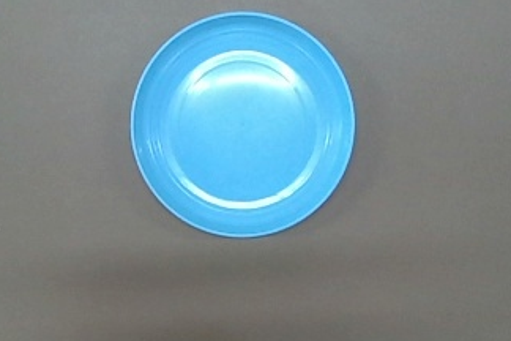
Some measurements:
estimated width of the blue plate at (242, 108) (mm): 196
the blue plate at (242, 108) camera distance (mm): 554
